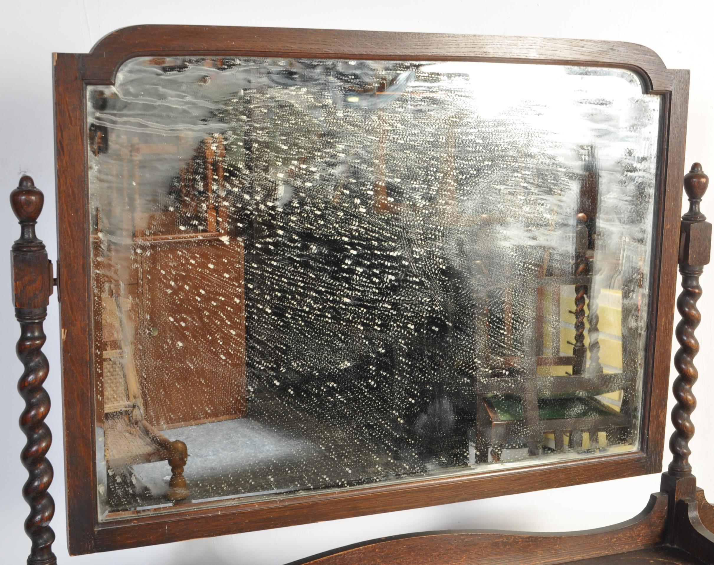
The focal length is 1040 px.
- Give me the direct distance from the wooden mirror frame at pixel (360, 496) to the foxed mirror glass at pixel (360, 271).
Options: 3.7 feet | 0.4 feet | 1.8 feet | 0.9 feet
- 0.9 feet
- Give the depth of the wooden mirror frame at pixel (360, 496) relative to the camera.
Options: 4.2 feet | 0.5 feet | 2.0 feet | 1.0 feet
- 4.2 feet
- What depth would a depth sensor at the camera report for the foxed mirror glass at pixel (360, 271)?
Options: 4.2 feet | 0.9 feet | 8.9 feet | 2.0 feet
- 4.2 feet
- How far off is the surface at (37, 480) from whoever took this picture?
Options: 3.9 feet | 7.2 feet
- 3.9 feet
- depth from camera for the surface at (475, 239)
Options: 1.5 feet | 4.3 feet | 2.5 feet
- 4.3 feet
- Judging from the image, how far is the surface at (37, 480) from the surface at (633, 365)?
Options: 4.8 feet | 2.5 feet
- 2.5 feet
- Please estimate how far the surface at (356, 269) lies from the surface at (475, 239).
Options: 0.5 feet | 1.1 feet
- 0.5 feet
